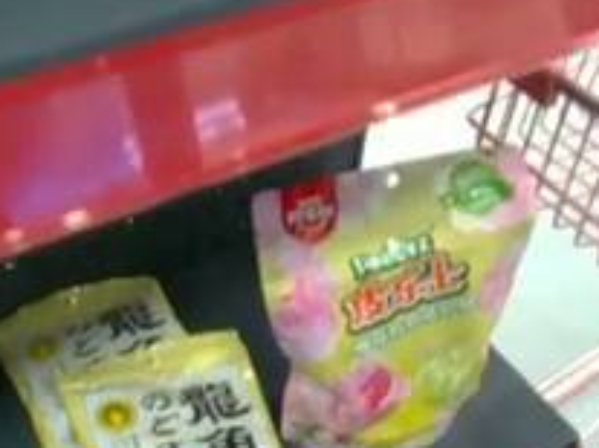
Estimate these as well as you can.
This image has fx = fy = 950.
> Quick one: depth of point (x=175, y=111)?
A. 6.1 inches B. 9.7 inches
B
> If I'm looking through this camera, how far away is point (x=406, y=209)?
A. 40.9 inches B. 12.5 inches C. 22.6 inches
C
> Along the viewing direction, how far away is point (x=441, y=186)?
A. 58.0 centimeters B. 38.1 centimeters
A
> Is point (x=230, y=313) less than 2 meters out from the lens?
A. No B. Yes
B
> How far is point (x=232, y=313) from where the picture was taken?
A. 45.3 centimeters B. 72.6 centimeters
B
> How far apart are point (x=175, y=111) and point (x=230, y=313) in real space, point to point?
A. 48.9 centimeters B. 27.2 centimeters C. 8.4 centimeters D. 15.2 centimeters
A
